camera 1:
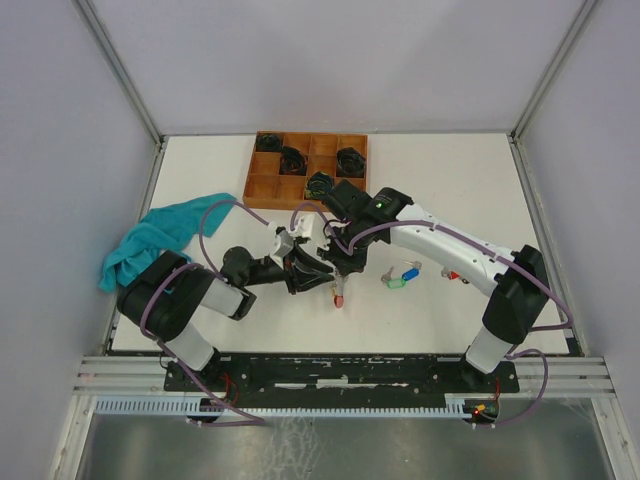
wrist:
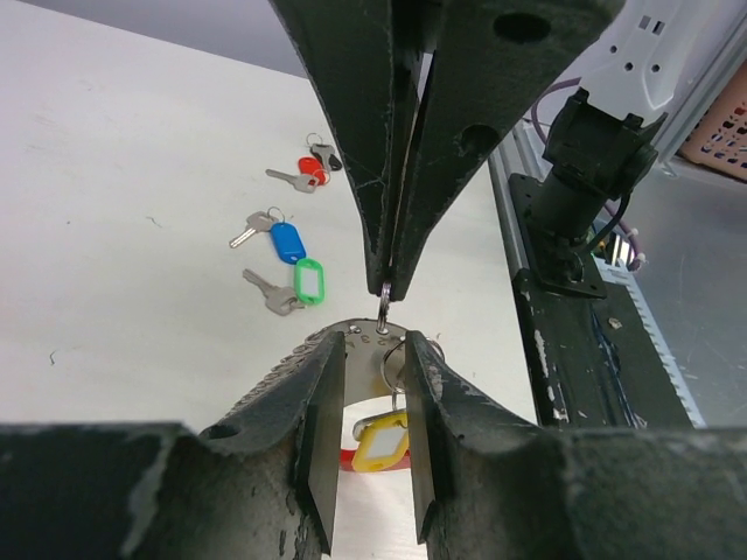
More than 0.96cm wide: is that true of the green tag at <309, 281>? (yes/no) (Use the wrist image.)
yes
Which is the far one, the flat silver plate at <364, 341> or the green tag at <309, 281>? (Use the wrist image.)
the green tag
